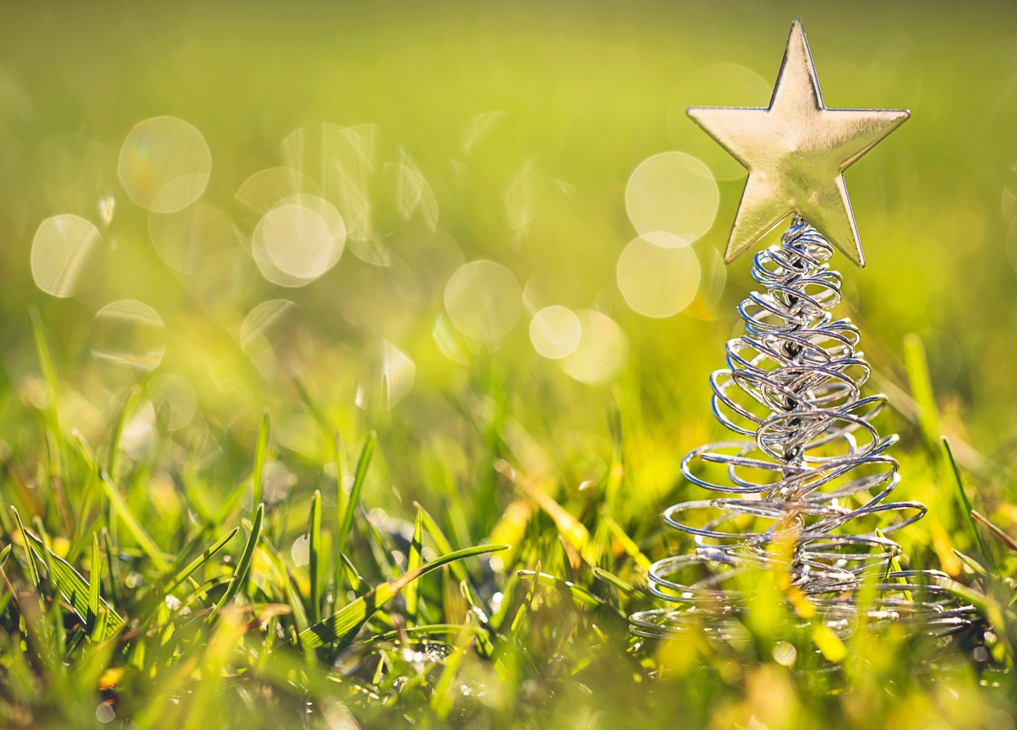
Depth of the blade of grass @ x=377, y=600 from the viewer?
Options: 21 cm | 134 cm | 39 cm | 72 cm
21 cm
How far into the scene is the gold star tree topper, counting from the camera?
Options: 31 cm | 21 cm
21 cm
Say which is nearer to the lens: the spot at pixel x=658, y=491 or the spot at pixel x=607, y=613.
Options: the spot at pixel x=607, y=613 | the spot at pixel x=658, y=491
the spot at pixel x=607, y=613
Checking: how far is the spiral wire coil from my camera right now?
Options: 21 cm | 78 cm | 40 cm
21 cm
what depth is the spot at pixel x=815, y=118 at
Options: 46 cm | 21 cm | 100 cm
21 cm
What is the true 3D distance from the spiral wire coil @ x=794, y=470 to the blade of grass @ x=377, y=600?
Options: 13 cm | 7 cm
7 cm
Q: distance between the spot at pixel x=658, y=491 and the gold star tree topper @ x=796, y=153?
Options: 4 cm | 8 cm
8 cm
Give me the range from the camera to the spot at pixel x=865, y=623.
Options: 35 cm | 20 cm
20 cm
